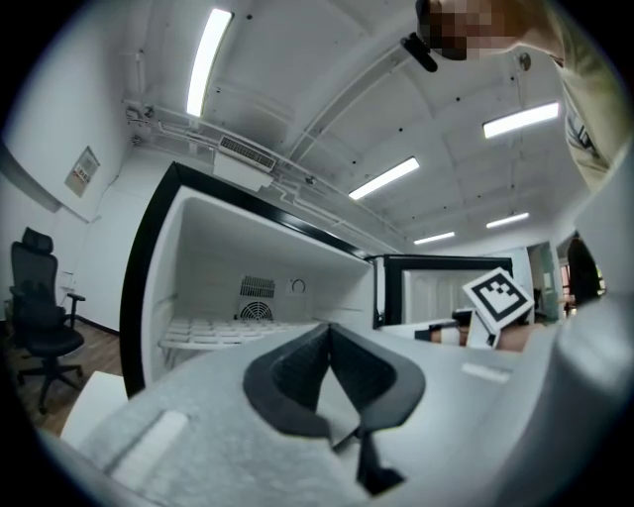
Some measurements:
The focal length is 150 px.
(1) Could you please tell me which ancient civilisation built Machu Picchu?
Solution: Machu Picchu was built by the Inca civilisation.
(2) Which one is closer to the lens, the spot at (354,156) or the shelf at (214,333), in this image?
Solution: the shelf at (214,333)
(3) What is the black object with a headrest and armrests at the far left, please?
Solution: An office chair
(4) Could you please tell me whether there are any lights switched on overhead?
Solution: Yes, several are on.
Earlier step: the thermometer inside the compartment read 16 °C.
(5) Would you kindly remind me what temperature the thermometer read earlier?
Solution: The thermometer read 16 °C earlier.
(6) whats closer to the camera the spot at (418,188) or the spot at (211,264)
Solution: the spot at (211,264)
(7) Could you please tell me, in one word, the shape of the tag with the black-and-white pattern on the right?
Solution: Square
